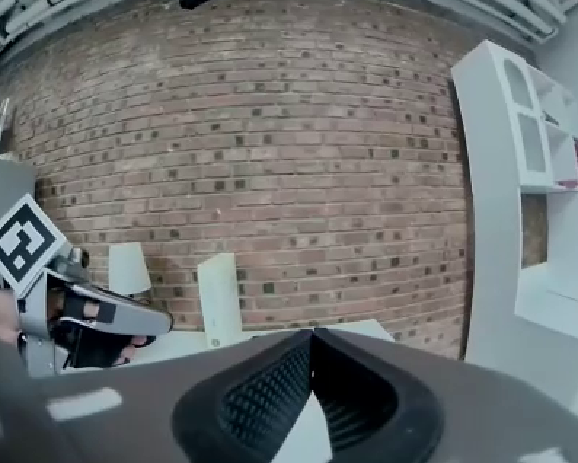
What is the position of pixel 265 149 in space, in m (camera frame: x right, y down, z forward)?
(-0.095, -0.322, 0.825)

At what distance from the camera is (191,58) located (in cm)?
79.7

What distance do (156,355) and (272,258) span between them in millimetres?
552

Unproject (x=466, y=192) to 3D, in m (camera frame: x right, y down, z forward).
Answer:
(0.856, -0.180, 0.852)

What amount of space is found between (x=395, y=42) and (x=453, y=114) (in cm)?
47.6

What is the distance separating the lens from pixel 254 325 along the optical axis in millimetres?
859

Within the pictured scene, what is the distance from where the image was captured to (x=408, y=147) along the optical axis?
836mm

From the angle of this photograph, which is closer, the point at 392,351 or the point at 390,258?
the point at 392,351

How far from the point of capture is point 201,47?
794 mm

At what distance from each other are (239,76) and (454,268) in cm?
131.6

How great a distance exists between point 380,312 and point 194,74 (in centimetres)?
131.9

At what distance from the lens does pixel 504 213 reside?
622 mm

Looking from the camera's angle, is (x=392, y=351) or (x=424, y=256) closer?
(x=392, y=351)

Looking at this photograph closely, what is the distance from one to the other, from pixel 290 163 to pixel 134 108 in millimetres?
761

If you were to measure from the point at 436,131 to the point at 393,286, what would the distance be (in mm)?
749

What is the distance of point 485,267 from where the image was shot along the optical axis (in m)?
0.735

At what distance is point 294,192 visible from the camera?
32.91 inches

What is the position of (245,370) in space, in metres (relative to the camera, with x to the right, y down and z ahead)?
(-0.016, 0.049, 0.070)

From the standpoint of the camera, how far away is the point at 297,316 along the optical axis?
86.2cm

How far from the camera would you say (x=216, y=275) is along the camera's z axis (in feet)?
2.012

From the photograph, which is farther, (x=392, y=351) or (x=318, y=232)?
(x=318, y=232)
